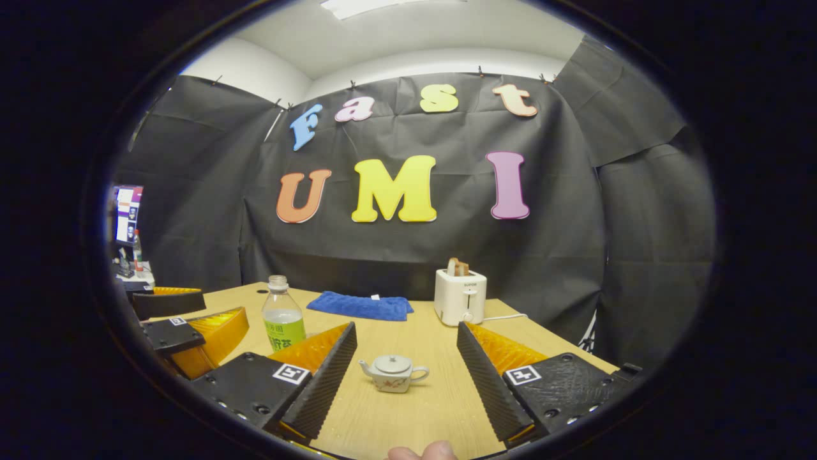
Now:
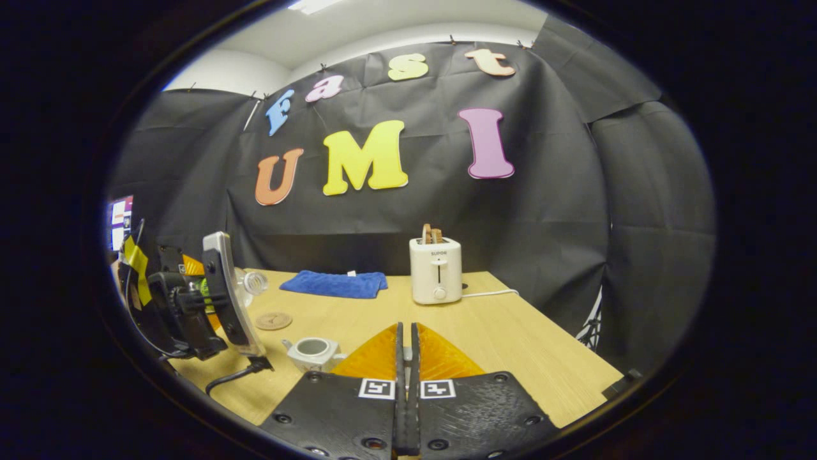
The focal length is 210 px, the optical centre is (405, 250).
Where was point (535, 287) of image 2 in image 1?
[539, 312]
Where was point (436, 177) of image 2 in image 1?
[462, 215]
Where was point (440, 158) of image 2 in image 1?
[466, 197]
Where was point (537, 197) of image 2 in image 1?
[546, 235]
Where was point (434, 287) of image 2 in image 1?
[463, 312]
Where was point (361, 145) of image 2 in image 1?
[393, 177]
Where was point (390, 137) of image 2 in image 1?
[422, 172]
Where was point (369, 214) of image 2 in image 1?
[397, 244]
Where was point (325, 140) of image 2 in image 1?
[356, 166]
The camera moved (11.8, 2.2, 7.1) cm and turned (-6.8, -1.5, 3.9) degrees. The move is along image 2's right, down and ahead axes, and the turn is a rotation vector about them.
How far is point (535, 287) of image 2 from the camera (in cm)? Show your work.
Match in image 1: (539, 312)
Lens distortion: too large to triangulate
Estimated depth: about 66.6 cm
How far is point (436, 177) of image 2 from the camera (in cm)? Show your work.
Match in image 1: (462, 215)
Lens distortion: too large to triangulate
Estimated depth: about 68.3 cm
